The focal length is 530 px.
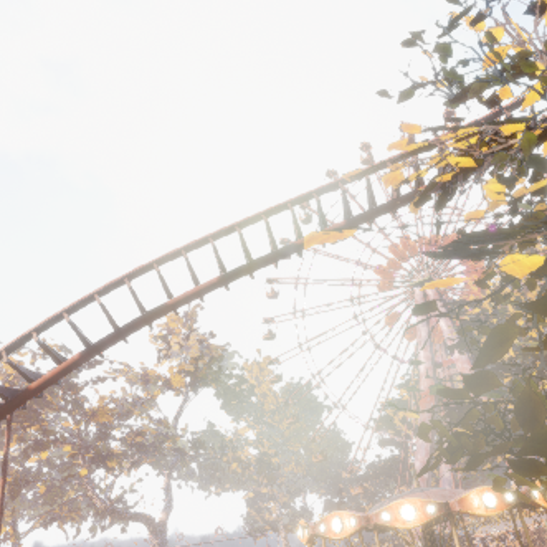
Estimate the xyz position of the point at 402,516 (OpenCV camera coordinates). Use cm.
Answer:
(321, 601, 1319)

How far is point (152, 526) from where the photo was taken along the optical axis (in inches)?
2375

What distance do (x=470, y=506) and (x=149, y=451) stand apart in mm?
52532

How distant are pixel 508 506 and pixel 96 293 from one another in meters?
12.3

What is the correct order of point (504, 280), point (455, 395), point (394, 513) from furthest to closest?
point (394, 513)
point (504, 280)
point (455, 395)

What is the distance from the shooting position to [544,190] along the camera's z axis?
14.9 feet

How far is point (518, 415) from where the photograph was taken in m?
2.05

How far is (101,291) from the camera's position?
50.4ft

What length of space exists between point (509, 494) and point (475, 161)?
12.1 metres

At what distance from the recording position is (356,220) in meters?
17.1

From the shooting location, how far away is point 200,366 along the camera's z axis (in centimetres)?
7385

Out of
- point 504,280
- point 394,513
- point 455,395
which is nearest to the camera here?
point 455,395

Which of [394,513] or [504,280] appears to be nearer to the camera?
[504,280]

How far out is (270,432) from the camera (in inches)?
3134

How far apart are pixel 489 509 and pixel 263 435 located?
2666 inches

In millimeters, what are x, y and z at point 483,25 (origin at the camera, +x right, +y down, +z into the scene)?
(1407, -1664, 3485)

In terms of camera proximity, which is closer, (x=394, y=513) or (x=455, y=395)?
(x=455, y=395)

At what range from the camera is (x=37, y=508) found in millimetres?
70696

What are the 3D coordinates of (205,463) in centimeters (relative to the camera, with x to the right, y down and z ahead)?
(-907, 2552, 7202)

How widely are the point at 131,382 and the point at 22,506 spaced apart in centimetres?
2577

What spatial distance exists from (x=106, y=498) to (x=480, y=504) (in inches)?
2093

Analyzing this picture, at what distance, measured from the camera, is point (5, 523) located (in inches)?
3160
